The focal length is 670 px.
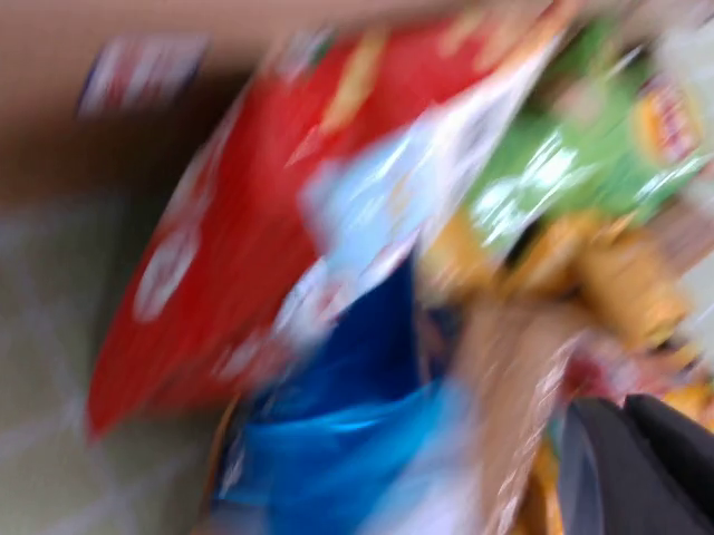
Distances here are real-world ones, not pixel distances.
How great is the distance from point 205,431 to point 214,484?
3.0 centimetres

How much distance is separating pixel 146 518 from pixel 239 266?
6.06 inches

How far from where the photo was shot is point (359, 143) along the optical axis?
0.204 metres

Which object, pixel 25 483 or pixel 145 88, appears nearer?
pixel 145 88

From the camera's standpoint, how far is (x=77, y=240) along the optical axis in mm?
312

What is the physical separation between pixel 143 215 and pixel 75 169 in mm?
65

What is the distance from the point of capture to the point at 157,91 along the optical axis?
0.225 metres

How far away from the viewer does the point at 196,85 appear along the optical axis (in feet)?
0.762

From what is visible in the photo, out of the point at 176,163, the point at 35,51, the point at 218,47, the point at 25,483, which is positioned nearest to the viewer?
the point at 35,51

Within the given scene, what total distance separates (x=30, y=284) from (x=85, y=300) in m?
0.023

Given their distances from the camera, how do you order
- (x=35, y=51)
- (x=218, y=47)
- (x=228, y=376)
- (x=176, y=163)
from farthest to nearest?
(x=176, y=163) > (x=228, y=376) > (x=218, y=47) > (x=35, y=51)

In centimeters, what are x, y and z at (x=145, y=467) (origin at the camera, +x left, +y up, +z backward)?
(9.4, -8.8, -29.8)

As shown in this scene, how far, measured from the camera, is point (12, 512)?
266 millimetres

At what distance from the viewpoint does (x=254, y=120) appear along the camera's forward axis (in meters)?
0.201

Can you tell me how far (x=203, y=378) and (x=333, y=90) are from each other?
10.8 centimetres

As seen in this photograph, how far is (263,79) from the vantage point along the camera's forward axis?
0.684 feet

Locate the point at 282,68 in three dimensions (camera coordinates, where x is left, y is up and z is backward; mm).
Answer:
(24, 65, -214)

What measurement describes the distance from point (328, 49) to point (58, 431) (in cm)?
19.3

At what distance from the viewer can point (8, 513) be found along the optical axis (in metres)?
0.265

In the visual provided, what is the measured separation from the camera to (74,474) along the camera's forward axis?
0.282 m

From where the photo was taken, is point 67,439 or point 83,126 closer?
point 83,126

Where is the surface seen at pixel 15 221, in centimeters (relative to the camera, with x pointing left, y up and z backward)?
(15.2, 2.2, -29.9)
